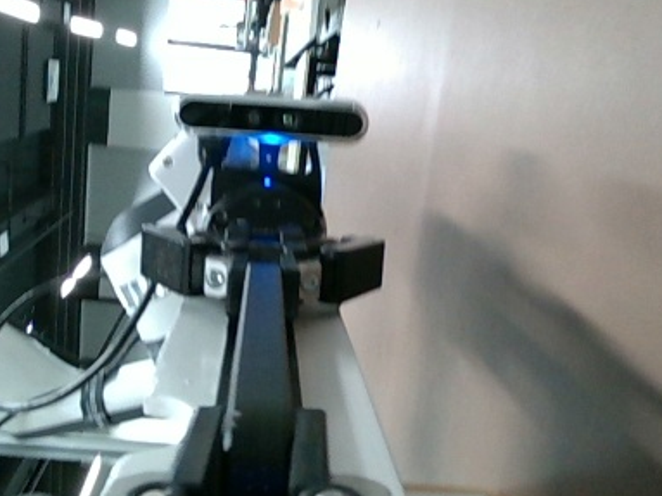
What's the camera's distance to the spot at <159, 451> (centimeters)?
15.1 centimetres
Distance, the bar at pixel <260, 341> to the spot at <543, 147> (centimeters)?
28.8 centimetres
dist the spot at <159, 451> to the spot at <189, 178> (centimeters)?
26.3 centimetres
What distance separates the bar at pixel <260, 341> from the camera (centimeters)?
18.1 centimetres
